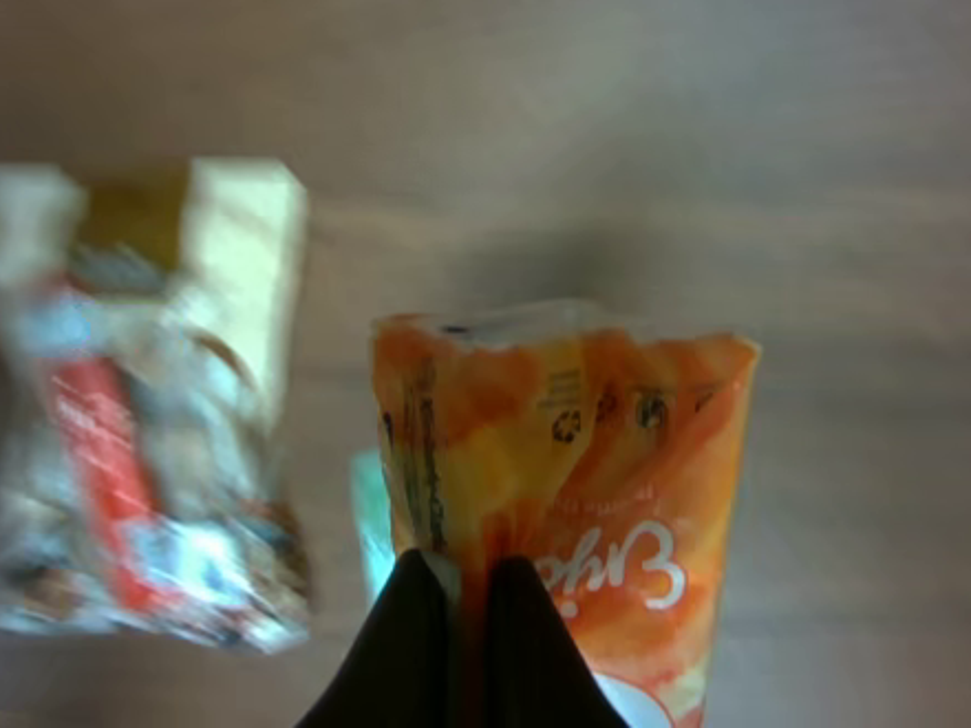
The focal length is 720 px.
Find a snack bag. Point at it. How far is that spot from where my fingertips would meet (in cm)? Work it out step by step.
Where the fingertips would meet: pixel (475, 591), depth ≈ 9.5 cm
Snack bag: pixel (133, 268), depth ≈ 31.2 cm
Ahead = object depth - fingertip depth = 31.2 - 9.5 = 21.7 cm
Right of the fingertips ≈ -15.0 cm
Down from the fingertips ≈ -6.1 cm
Total distance = sqrt(ahead^2 + right^2 + down^2) = sqrt(21.7^2 + (-15.0)^2 + (-6.1)^2) = 27.1 cm
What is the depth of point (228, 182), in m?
0.317
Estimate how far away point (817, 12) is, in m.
0.262
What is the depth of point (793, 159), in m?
0.273
